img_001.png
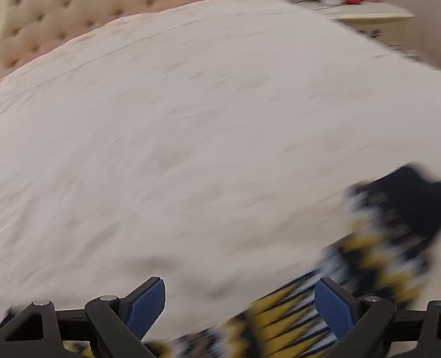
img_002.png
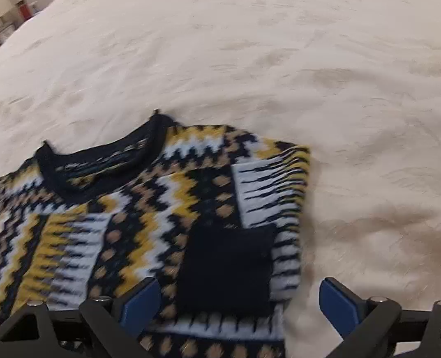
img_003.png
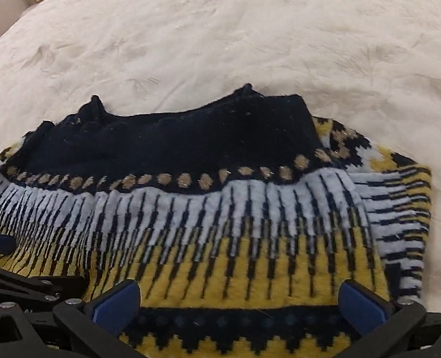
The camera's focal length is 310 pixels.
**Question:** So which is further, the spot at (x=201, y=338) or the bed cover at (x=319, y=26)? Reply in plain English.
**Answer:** Seen from the camera, of the spot at (x=201, y=338) and the bed cover at (x=319, y=26) the further one is the bed cover at (x=319, y=26).

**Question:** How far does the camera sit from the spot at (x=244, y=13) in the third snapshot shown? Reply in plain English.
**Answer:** The spot at (x=244, y=13) in the third snapshot shown is at a depth of 15.9 inches.

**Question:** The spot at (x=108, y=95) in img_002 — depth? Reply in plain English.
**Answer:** From where the picture was taken, the spot at (x=108, y=95) in img_002 is about 16.3 inches away.

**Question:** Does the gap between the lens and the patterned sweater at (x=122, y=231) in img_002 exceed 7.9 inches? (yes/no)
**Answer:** Yes

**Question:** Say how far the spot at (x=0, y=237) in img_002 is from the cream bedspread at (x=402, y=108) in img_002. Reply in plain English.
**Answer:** Going straight from the spot at (x=0, y=237) in img_002 to the cream bedspread at (x=402, y=108) in img_002 covers 18.5 inches.

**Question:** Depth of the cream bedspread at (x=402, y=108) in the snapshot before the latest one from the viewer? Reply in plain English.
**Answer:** The camera sees the cream bedspread at (x=402, y=108) in the snapshot before the latest one at a depth of 10.8 inches.

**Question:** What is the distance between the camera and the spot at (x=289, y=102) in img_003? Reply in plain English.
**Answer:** From where the picture was taken, the spot at (x=289, y=102) in img_003 is about 9.7 inches away.

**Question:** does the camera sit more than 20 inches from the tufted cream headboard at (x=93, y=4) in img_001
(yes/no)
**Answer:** Yes

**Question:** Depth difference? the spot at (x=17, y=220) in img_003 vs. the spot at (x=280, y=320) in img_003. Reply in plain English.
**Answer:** The depth offset of the spot at (x=17, y=220) in img_003 relative to the spot at (x=280, y=320) in img_003 is 3.6 inches.

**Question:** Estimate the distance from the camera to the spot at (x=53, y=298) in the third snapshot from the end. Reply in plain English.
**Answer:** The distance between the lens and the spot at (x=53, y=298) in the third snapshot from the end is 12.9 inches.

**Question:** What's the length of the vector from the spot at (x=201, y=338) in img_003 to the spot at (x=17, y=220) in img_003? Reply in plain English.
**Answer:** The spot at (x=17, y=220) in img_003 lies at a distance from the spot at (x=201, y=338) in img_003 of about 8.1 inches.

